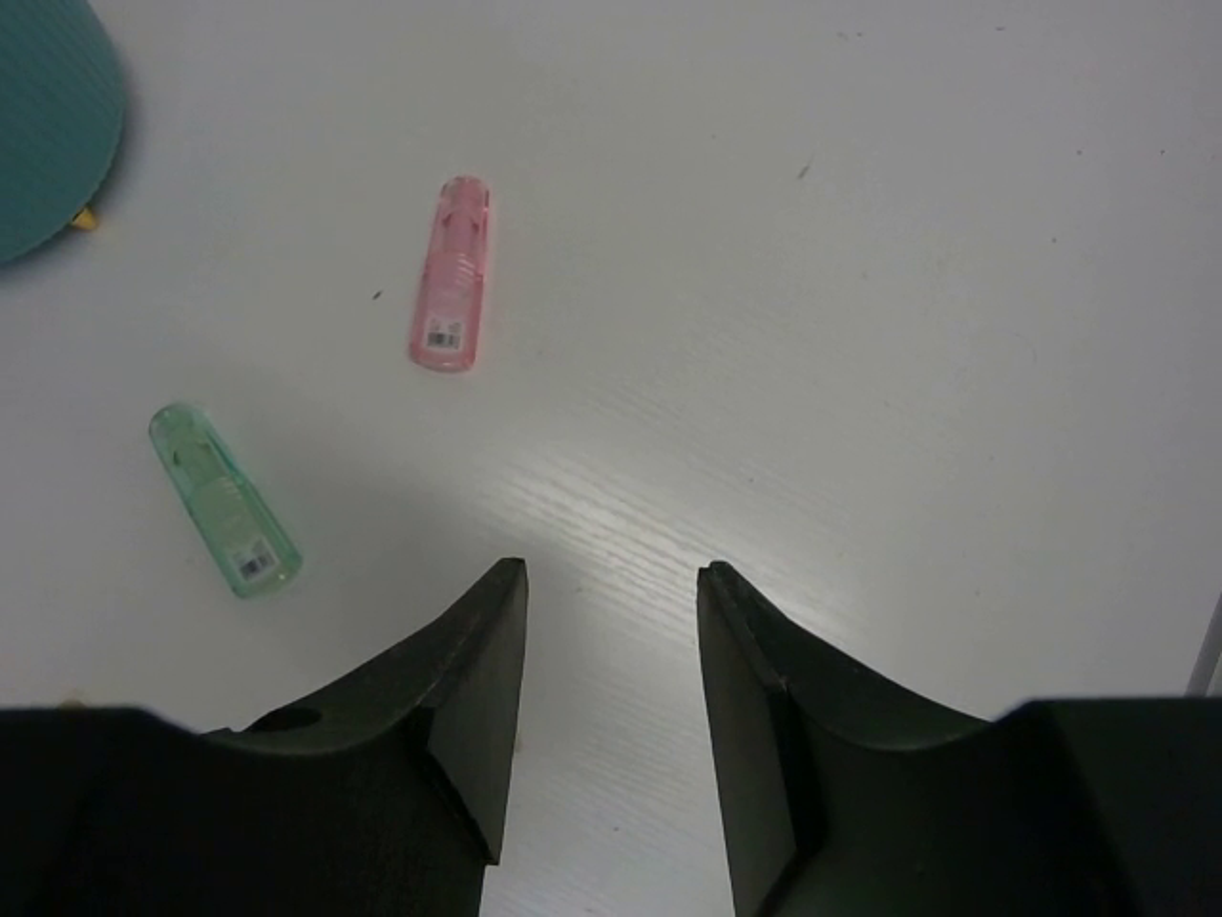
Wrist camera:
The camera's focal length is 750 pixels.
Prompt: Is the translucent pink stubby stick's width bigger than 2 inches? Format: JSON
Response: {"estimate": false}

